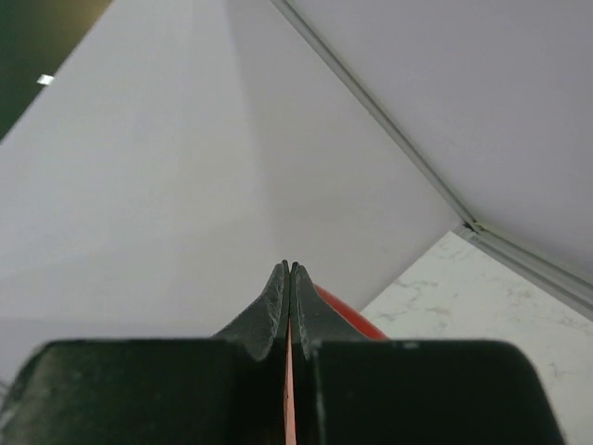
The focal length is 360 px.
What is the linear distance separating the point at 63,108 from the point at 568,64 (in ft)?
2.85

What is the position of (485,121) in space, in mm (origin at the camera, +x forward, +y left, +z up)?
(500, -266, 141)

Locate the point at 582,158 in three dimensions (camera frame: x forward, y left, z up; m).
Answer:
(0.394, -0.316, 0.071)

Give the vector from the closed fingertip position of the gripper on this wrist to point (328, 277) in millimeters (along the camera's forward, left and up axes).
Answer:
(820, -92, -124)

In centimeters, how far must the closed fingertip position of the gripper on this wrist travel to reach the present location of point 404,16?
44.4

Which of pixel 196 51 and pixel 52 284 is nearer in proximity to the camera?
pixel 196 51

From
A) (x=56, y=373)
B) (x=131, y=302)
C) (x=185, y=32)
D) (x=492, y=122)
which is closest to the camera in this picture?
(x=56, y=373)

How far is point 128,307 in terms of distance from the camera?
3.063 feet

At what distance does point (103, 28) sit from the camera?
2.384ft

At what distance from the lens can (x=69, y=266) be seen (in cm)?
87.8

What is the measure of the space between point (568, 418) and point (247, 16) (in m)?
0.89

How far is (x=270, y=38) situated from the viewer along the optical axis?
77.7 cm

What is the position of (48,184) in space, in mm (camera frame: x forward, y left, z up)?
(810, 556, 89)

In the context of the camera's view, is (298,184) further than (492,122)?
Yes

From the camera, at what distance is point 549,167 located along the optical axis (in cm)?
45.9

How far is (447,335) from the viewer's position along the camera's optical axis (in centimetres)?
72.5

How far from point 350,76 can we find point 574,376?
67.8 centimetres

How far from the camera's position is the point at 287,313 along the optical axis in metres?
0.09

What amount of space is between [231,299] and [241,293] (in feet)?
0.11

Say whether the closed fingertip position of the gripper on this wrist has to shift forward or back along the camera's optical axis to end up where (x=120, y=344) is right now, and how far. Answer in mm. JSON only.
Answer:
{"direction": "back", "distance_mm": 115}

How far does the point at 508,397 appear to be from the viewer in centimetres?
3.0

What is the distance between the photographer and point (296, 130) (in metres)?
0.84

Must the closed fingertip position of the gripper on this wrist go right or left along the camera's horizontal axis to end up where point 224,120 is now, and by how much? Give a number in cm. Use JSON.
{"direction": "left", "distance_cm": 15.6}

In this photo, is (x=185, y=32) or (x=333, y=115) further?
(x=333, y=115)

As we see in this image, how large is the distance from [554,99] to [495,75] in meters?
0.07

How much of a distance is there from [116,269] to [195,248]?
0.671ft

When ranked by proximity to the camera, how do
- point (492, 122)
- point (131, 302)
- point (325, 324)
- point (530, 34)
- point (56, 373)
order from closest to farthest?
1. point (56, 373)
2. point (325, 324)
3. point (530, 34)
4. point (492, 122)
5. point (131, 302)
